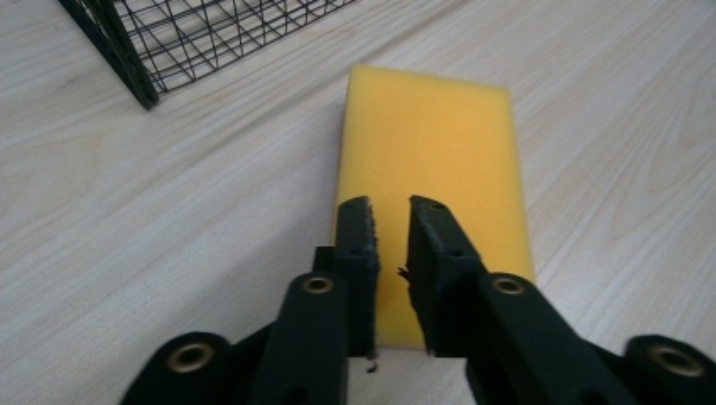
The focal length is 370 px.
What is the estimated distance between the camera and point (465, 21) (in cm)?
21.6

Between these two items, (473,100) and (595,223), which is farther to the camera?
(595,223)

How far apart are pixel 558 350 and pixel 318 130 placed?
0.140 m

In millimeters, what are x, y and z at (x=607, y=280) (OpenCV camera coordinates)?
(112, 35, 163)

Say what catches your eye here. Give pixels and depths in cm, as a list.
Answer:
- sponge (431, 188): 13.2 cm

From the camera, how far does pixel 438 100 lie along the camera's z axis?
151 millimetres

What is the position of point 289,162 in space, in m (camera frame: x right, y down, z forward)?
(-0.031, -0.018, 0.164)

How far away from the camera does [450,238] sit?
0.081 metres

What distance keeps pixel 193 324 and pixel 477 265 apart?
0.356ft

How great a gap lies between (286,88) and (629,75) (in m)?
0.202

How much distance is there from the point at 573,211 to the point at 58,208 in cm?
22.3

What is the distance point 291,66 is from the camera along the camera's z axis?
18.5cm

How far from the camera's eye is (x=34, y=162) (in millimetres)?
149

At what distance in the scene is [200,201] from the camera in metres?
0.152

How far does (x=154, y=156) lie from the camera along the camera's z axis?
15.7 cm

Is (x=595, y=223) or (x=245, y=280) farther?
(x=595, y=223)

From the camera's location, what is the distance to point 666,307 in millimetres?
162

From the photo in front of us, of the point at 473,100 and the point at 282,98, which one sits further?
the point at 282,98
